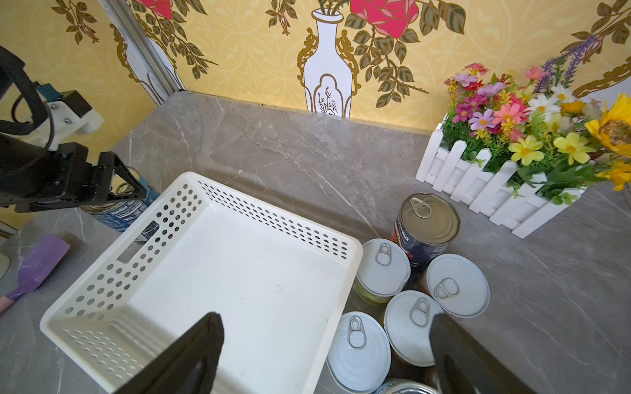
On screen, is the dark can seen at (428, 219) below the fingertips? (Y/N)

N.

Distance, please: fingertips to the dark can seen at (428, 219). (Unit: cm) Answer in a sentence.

The gap is 23.6 centimeters.

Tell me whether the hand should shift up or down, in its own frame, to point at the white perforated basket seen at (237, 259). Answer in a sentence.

You'd move down.

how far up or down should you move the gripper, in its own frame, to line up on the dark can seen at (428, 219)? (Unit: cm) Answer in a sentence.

Shift 6.2 centimeters down.

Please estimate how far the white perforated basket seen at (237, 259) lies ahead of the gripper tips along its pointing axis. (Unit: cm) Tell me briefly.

23.7 centimeters forward.

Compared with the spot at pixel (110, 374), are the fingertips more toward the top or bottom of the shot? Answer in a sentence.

The fingertips are nearer the top of the shot than the spot at pixel (110, 374).

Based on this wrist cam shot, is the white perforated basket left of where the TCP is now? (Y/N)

Y.

